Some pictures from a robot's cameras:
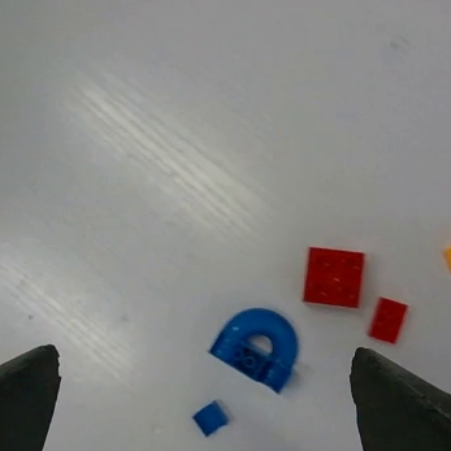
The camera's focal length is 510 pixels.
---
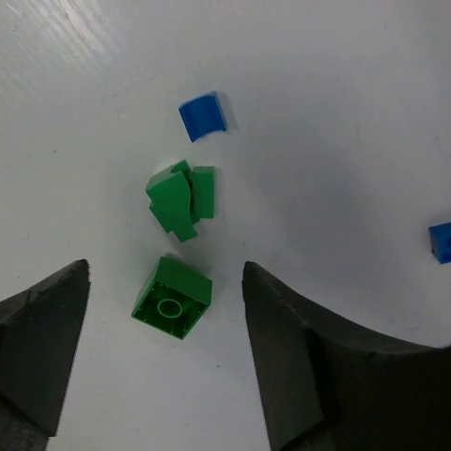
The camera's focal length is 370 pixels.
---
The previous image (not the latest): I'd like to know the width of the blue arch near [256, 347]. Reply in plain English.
Around 4.7 cm across.
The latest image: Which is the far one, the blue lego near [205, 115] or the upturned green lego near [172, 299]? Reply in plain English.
The farther one is the upturned green lego.
